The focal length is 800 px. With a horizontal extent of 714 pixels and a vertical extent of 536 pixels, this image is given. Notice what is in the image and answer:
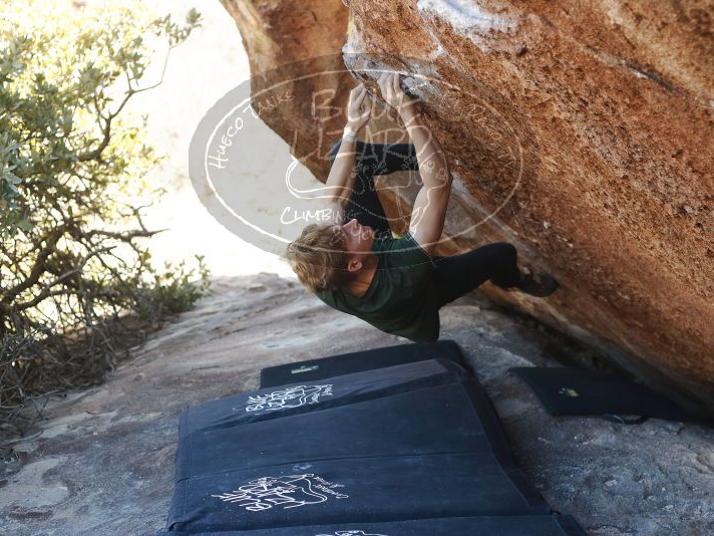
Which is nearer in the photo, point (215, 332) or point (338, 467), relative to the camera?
point (338, 467)

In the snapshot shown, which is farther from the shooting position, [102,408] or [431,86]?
[102,408]

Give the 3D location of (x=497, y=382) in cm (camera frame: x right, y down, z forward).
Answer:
(75, 61, 428)

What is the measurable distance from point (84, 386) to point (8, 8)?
257 centimetres

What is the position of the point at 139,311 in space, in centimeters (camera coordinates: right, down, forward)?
(-168, 34, 624)

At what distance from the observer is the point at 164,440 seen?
12.6ft

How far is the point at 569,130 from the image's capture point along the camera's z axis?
2.41m

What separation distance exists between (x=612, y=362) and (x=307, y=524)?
302 cm

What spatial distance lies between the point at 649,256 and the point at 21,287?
377 cm

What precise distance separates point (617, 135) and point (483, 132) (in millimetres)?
809

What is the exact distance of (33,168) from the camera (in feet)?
15.0

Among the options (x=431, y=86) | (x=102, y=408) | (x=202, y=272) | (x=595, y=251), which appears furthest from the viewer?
(x=202, y=272)

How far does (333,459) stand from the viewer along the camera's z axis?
3.22 m

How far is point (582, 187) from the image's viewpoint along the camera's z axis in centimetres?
277

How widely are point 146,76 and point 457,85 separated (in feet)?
33.8

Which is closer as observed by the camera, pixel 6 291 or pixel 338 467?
pixel 338 467

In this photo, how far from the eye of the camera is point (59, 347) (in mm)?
5027

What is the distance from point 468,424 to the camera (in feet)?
11.4

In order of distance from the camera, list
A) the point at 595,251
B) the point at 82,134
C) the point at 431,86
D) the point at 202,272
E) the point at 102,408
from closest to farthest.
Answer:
the point at 431,86 → the point at 595,251 → the point at 102,408 → the point at 82,134 → the point at 202,272

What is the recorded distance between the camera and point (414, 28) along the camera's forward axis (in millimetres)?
2598

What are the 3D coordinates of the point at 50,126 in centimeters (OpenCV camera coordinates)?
(-176, -81, 463)

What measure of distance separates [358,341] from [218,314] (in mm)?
2033

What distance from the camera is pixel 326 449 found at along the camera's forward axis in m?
3.30
